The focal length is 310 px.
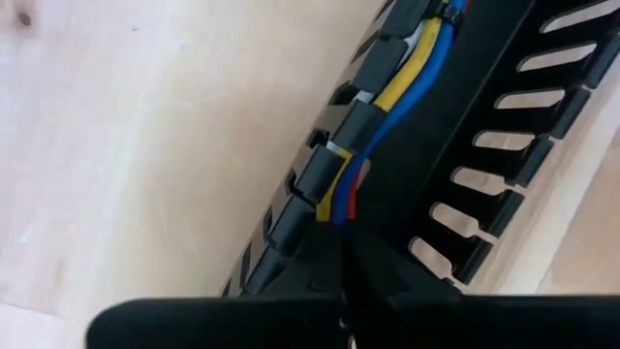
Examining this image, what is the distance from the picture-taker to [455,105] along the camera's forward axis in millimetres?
115

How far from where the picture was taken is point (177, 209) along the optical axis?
0.11 metres

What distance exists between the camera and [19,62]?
9.9cm

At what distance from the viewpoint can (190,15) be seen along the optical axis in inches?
3.99

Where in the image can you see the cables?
(387, 97)

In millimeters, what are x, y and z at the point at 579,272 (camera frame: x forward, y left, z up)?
(134, -116, -41)

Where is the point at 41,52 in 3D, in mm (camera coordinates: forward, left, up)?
(99, 86, 40)

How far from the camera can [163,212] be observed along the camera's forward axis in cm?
11.1

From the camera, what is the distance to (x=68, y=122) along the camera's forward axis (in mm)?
103

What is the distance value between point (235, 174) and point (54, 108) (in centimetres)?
6.2

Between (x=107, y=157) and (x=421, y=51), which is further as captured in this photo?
(x=107, y=157)

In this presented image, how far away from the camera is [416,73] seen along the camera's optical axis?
0.274 ft

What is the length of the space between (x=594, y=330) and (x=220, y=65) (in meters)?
0.11

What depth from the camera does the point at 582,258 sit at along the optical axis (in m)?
0.13

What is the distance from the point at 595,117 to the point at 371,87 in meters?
0.10

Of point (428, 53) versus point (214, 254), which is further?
point (214, 254)

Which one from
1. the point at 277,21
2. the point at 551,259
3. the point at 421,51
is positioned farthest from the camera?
the point at 551,259

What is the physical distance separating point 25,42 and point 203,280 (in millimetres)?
97
